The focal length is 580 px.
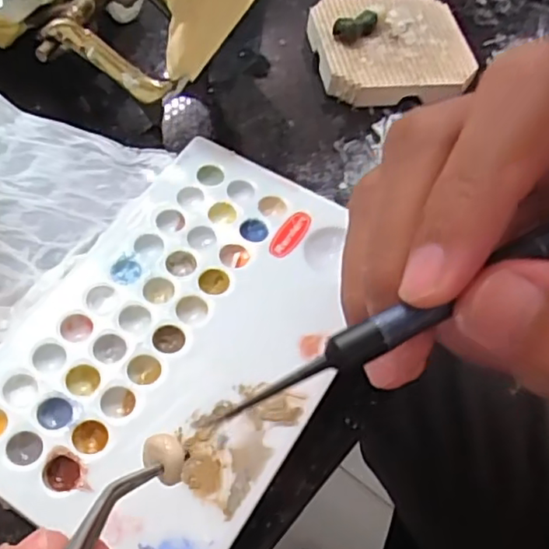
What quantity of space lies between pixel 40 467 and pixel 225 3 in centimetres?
16.1

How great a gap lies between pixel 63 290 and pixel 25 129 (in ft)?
0.291

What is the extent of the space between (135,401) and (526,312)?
0.105m

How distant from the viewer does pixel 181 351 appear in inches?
7.16

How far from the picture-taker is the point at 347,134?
0.274 m

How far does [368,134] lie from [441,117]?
5.43 inches

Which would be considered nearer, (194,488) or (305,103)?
(194,488)

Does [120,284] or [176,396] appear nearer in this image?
[176,396]

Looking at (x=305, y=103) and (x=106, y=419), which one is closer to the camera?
(x=106, y=419)

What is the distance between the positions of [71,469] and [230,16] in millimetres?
158

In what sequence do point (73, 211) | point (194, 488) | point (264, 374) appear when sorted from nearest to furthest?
1. point (194, 488)
2. point (264, 374)
3. point (73, 211)

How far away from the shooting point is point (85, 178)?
0.764 feet

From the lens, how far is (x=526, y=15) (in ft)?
1.132

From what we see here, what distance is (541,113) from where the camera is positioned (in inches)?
4.83

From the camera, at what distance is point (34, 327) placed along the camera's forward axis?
0.181 metres

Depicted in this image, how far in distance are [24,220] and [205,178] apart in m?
0.070

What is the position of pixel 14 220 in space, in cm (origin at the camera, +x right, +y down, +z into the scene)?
(-9.9, -1.9, 21.3)

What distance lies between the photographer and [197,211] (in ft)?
0.721

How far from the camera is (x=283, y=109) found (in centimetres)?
27.7

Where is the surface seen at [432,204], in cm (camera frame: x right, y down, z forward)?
(3.0, -1.2, 12.7)

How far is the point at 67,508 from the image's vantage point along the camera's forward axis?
143mm

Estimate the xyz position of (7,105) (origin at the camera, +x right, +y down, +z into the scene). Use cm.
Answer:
(-11.2, -6.8, 24.3)

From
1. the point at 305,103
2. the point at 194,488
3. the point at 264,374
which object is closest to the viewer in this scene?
the point at 194,488
